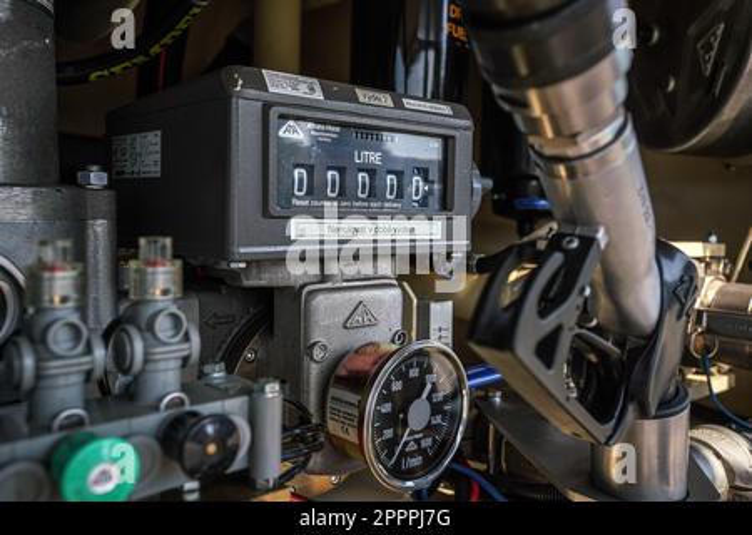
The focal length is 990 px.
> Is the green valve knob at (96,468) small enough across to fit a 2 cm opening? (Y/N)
N
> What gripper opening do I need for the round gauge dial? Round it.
10 cm
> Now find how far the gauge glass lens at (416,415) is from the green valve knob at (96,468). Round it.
25 cm
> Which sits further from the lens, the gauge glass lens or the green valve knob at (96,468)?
the gauge glass lens
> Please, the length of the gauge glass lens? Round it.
9 cm
